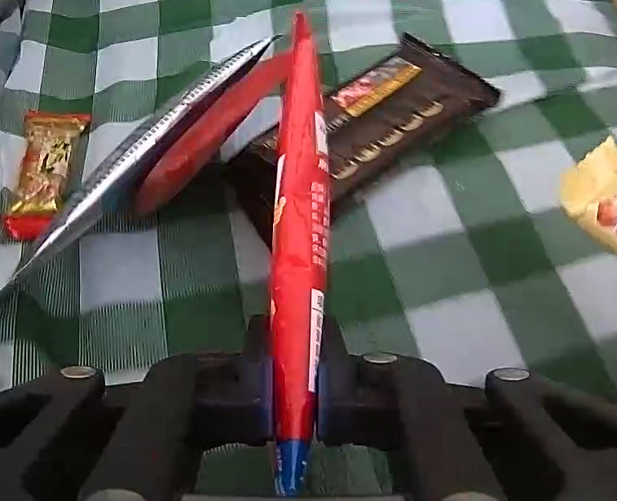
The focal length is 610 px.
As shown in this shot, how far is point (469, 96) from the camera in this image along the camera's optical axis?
0.248m

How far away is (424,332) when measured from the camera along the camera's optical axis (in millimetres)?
206

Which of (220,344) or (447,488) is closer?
(447,488)

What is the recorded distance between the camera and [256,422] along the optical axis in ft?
0.317

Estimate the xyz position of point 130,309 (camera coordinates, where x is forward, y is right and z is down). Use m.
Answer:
(0.211, -0.064, 0.022)

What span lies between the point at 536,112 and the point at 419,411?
0.216m

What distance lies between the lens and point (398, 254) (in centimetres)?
22.3

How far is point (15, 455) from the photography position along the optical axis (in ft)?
0.223

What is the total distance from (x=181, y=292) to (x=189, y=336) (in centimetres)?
1.8

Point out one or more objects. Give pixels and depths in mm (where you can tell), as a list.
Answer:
- flat red sachet (207, 137)
- silver packet (142, 169)
- small gold candy (44, 165): 241 mm
- dark chocolate biscuit pack (378, 129): 235 mm
- red snack packet (298, 210): 134 mm

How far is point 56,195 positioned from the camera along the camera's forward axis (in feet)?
0.766

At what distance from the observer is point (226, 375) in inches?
4.07

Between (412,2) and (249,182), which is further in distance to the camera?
(412,2)

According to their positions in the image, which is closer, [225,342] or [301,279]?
[301,279]

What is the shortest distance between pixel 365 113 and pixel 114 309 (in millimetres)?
125

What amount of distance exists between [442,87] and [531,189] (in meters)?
0.057

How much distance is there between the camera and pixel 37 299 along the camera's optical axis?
20.8cm

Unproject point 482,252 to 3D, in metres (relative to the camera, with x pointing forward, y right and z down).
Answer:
(0.223, 0.065, 0.001)
